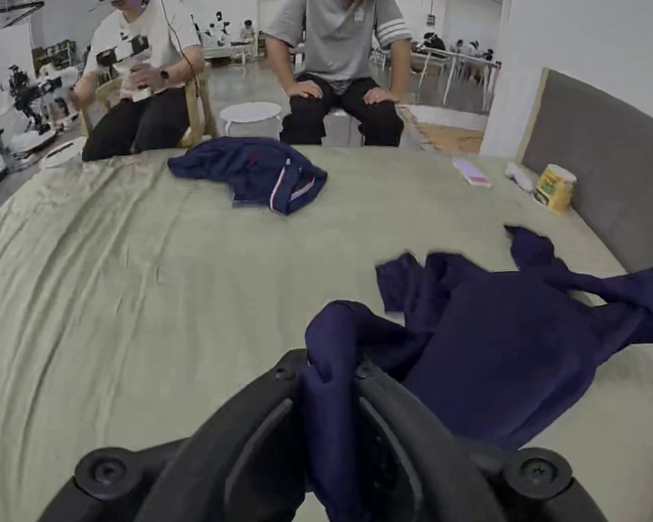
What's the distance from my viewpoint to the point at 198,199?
0.615 metres.

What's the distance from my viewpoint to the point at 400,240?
0.545 metres.

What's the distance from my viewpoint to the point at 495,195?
0.706 metres.

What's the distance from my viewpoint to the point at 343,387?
0.091 metres.

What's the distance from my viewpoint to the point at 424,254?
0.519 metres.

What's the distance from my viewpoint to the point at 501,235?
0.575 metres.

